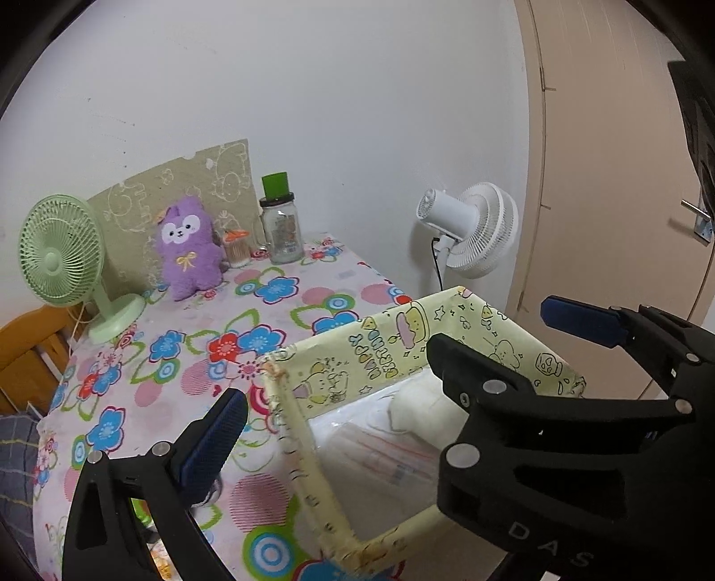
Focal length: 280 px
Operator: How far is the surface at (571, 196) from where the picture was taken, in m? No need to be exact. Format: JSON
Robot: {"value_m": 0.74}
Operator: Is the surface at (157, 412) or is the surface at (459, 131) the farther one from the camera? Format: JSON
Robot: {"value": "surface at (459, 131)"}
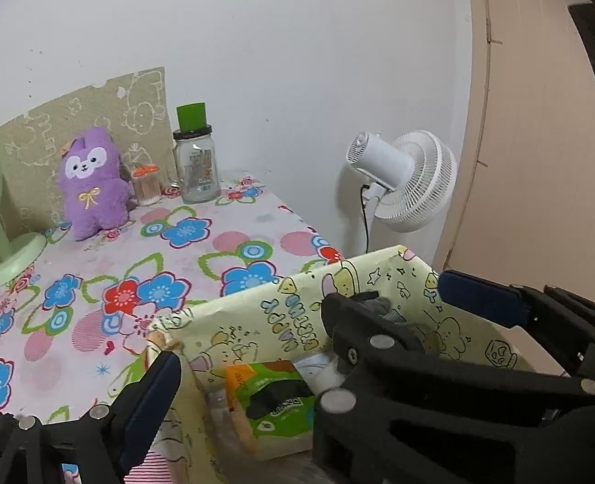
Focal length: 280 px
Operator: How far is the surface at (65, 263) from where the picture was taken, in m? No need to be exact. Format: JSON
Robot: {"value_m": 0.35}
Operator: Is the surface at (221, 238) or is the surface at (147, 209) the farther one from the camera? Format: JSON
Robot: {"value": "surface at (147, 209)"}
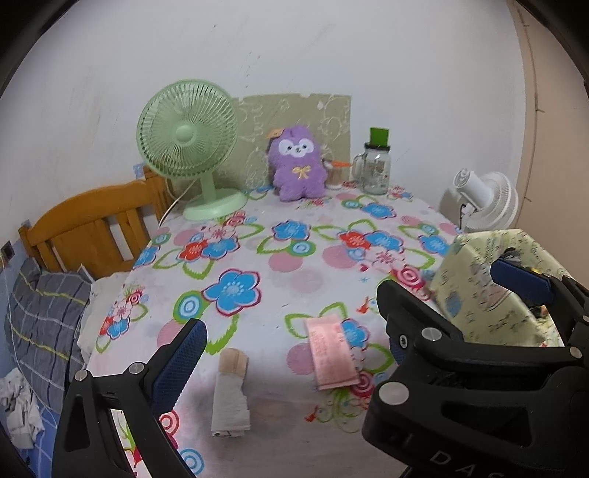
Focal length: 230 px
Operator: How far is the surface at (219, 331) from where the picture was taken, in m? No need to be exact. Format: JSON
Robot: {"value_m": 0.25}
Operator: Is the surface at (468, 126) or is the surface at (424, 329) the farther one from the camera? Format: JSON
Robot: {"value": "surface at (468, 126)"}
